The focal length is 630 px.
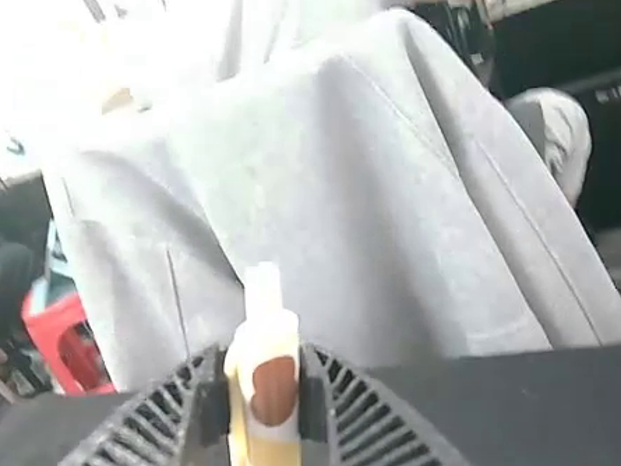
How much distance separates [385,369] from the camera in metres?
0.517

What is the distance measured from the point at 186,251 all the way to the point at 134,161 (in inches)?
4.83

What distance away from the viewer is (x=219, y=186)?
2.253 feet

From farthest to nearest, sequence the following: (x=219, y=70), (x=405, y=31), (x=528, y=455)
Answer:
(x=219, y=70)
(x=405, y=31)
(x=528, y=455)

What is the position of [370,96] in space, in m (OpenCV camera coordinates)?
(0.056, -0.126, 0.596)

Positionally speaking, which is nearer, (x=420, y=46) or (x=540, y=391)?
(x=540, y=391)

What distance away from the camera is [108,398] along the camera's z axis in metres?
0.653

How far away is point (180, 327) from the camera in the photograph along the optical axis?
80.0 centimetres

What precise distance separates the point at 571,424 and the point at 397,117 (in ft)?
1.014

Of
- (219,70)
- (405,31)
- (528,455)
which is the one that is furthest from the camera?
(219,70)

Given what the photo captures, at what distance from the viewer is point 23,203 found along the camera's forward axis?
192.3 cm

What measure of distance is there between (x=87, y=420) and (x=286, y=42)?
46.3 cm

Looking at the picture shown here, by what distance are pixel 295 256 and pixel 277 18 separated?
270mm

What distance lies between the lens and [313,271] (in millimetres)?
695

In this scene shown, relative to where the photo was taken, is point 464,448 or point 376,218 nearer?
point 464,448

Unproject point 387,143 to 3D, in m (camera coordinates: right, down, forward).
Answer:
(0.073, -0.085, 0.608)

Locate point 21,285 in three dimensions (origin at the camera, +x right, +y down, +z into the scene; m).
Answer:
(-0.798, 0.145, 1.732)

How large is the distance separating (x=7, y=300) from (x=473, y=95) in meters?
1.481

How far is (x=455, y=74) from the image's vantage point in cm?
59.4

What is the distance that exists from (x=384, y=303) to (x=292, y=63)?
0.268m

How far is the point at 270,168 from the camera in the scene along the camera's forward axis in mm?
657

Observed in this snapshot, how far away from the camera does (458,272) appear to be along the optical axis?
637mm

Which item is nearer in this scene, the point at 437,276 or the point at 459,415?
the point at 459,415
